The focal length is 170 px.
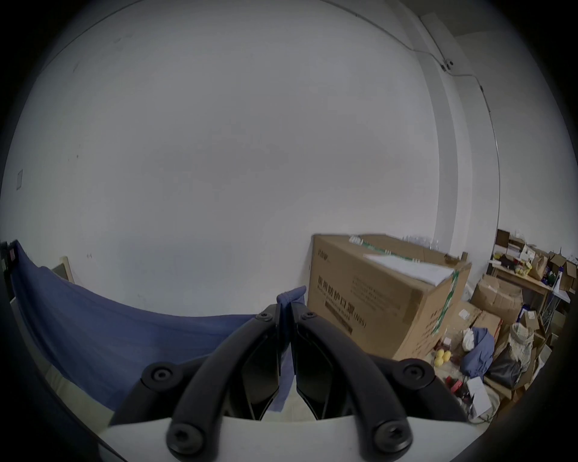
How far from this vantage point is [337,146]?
794mm

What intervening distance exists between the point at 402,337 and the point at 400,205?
977mm

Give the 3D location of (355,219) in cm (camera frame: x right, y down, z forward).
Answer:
(38.0, -7.0, 92.9)

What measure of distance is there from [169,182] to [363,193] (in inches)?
38.84

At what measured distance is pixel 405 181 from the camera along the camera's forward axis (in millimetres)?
1007

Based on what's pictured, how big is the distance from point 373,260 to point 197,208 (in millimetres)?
710

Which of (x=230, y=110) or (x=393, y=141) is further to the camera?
(x=393, y=141)

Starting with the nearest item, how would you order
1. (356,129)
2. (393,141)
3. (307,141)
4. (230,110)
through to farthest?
(230,110)
(307,141)
(356,129)
(393,141)

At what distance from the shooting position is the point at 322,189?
2.701 ft

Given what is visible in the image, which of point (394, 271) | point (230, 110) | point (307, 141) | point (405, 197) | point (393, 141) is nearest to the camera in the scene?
point (394, 271)

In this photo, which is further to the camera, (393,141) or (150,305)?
(393,141)

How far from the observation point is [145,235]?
1.979 ft

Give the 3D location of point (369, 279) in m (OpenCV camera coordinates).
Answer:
(0.247, 0.149, 0.477)

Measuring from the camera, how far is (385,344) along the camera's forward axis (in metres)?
0.374

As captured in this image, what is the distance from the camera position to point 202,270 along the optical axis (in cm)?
72.3

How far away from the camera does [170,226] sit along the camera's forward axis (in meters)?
0.639

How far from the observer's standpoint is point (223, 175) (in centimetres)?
67.1

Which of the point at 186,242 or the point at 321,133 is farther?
the point at 321,133

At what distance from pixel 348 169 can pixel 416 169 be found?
70.2cm

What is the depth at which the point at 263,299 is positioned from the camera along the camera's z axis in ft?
2.802

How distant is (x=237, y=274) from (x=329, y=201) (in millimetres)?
586

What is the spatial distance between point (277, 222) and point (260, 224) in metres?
0.078

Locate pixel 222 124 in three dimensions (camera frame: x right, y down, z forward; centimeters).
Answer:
(-29.0, -46.7, 61.5)
